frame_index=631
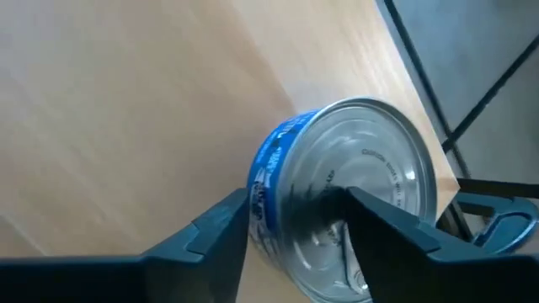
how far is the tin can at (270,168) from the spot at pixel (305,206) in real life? About 19mm.
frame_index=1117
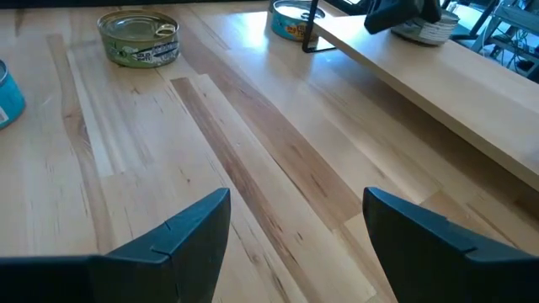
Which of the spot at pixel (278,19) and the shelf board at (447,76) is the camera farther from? The spot at pixel (278,19).
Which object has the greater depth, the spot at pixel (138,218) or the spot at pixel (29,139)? The spot at pixel (29,139).
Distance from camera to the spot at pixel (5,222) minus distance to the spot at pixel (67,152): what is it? About -45mm.
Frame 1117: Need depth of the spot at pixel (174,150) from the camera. About 232mm.
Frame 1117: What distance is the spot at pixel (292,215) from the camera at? About 207mm.
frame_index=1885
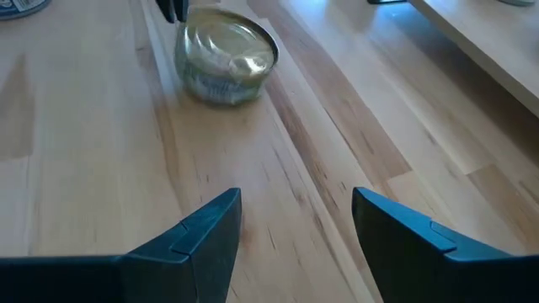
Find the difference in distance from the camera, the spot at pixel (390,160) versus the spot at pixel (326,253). About 51mm.
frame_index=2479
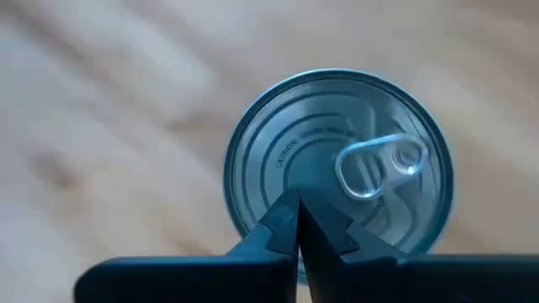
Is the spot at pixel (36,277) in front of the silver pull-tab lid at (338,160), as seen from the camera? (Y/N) N.
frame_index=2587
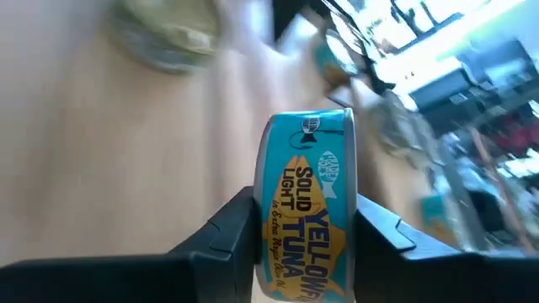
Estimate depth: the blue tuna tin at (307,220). About 80mm.
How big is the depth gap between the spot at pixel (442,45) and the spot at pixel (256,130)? About 2644mm.
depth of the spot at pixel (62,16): About 166mm.
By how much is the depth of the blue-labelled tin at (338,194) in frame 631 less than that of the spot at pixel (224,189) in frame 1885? 90mm.
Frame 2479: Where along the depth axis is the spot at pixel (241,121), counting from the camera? About 136mm.
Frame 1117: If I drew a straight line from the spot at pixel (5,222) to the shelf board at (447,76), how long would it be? About 425mm.
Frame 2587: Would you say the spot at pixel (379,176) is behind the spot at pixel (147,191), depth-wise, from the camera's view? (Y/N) Y.
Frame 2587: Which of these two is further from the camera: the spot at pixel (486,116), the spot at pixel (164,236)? The spot at pixel (486,116).
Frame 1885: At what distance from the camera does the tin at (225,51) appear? About 214mm.
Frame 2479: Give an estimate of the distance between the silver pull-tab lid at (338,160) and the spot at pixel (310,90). About 35mm.
